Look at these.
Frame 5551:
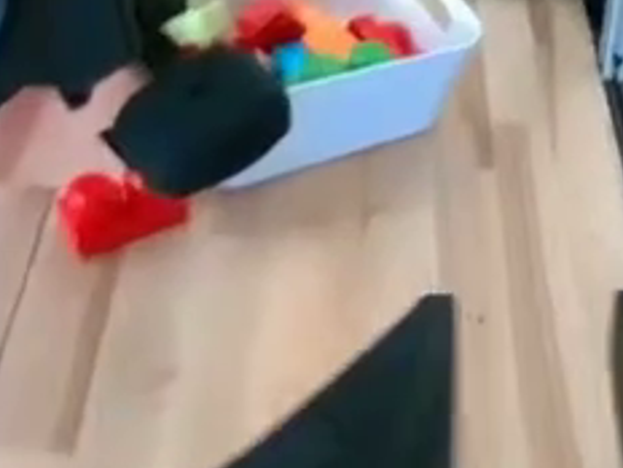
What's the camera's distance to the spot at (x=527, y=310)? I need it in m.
0.507 m
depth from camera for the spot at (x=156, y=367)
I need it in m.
0.464 m
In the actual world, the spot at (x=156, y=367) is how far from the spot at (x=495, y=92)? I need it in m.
0.313 m
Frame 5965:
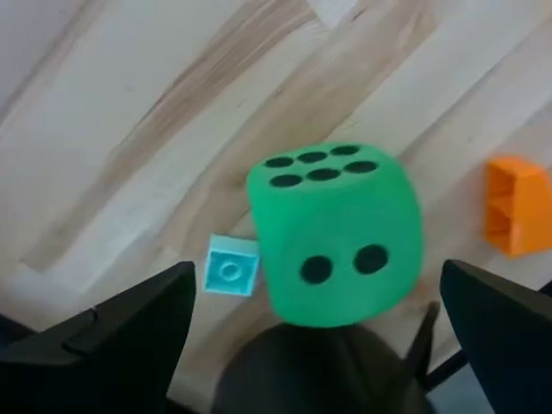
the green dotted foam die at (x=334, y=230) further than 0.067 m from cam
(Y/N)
Y
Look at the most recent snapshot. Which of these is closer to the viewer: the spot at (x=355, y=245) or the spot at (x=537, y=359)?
The spot at (x=537, y=359)
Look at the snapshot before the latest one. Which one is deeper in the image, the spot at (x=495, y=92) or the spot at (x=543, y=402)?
The spot at (x=495, y=92)
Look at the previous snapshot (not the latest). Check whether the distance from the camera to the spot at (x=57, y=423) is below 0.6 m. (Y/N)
Y
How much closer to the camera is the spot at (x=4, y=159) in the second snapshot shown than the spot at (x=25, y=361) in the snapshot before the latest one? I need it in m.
0.240 m
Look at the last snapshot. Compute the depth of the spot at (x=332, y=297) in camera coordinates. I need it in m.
0.160 m
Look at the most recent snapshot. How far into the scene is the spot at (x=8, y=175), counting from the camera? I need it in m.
0.222 m
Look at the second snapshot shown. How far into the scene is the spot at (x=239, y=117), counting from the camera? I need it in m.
0.222 m
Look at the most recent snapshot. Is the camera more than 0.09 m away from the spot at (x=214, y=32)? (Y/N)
Y
